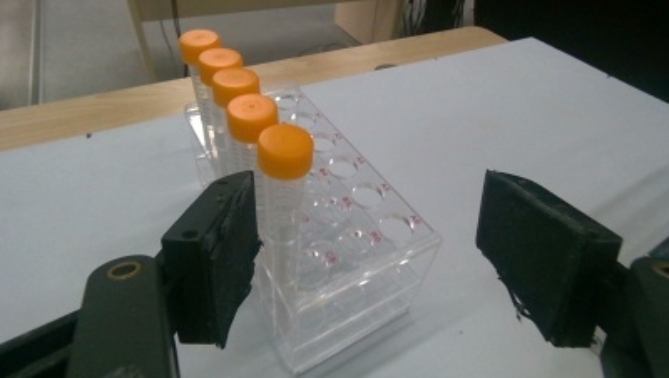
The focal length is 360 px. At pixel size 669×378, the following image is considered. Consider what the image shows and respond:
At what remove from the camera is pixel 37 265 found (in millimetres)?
219

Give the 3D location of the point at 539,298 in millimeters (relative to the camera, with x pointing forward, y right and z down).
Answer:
(78, 44, 24)

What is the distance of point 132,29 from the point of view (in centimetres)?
202.1

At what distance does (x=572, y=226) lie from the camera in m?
0.070

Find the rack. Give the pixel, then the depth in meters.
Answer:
(370,270), 0.158 meters

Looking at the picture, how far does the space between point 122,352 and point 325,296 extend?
4.15 inches

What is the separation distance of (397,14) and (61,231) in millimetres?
1753

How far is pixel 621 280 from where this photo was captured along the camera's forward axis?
0.221ft

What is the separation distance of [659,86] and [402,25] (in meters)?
1.133

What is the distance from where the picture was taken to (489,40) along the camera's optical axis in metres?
0.576

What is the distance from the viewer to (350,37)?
2114 mm

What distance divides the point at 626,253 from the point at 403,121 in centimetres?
21.0

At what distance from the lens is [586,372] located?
20.3 cm

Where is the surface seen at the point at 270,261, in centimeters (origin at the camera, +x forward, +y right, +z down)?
(15.7, -2.8, 3.1)

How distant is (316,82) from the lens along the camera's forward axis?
402mm

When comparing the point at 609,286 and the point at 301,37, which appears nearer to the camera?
the point at 609,286

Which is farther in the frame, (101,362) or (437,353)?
(437,353)

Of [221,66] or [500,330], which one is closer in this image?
[221,66]
